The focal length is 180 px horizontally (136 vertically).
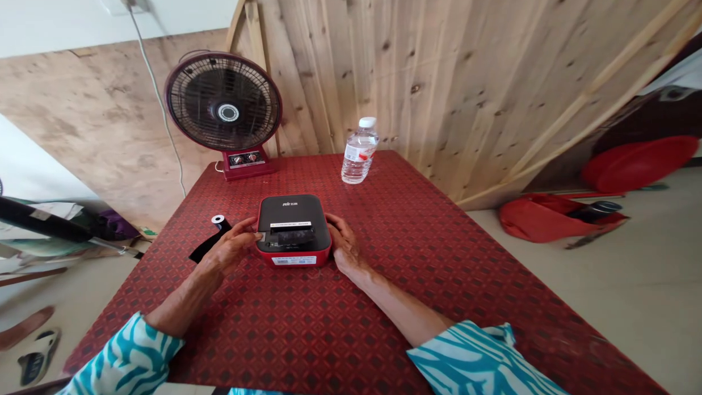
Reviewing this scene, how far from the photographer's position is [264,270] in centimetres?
31.8

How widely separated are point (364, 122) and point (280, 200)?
29.4cm

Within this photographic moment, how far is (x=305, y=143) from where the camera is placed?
782mm

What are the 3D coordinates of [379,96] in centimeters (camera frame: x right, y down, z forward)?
(9.2, -49.7, 75.7)

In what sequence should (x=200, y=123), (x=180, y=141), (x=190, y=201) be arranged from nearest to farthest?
1. (x=200, y=123)
2. (x=190, y=201)
3. (x=180, y=141)

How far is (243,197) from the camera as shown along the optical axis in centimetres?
46.0

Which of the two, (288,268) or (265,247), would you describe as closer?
(265,247)

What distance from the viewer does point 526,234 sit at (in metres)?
1.608

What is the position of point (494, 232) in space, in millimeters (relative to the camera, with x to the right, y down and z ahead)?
(878, 306, 1698)

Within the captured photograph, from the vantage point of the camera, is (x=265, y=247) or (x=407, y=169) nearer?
(x=265, y=247)

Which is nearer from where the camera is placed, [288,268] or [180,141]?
[288,268]

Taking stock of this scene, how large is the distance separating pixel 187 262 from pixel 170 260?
40 millimetres

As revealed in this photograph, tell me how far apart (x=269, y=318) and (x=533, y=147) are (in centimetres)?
152.8

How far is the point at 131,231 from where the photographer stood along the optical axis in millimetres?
782

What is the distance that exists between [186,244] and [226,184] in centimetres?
27.1

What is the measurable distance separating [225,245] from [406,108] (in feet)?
2.988

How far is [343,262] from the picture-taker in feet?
1.053

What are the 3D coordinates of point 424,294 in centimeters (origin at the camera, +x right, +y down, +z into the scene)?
(10.5, 20.7, 36.7)

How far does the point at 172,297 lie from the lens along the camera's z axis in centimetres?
17.6

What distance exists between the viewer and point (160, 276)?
25.1cm

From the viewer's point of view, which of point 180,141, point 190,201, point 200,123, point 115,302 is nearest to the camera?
point 115,302

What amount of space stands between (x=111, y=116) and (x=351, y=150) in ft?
3.000

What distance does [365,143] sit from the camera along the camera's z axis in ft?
1.524
